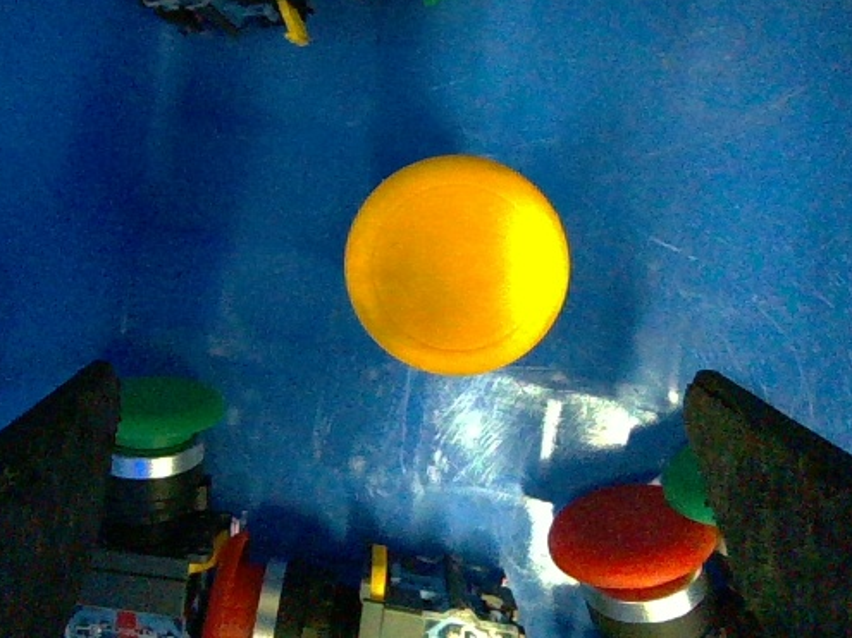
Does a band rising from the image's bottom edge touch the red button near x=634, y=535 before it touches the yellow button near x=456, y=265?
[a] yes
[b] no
[a] yes
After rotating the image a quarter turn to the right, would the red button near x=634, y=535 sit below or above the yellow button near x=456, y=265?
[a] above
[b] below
[b] below
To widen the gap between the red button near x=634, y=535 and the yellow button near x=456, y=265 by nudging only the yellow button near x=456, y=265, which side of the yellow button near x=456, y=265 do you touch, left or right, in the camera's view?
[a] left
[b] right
[b] right
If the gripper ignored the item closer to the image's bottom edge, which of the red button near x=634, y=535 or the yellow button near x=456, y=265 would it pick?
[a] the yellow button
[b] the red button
[a] the yellow button
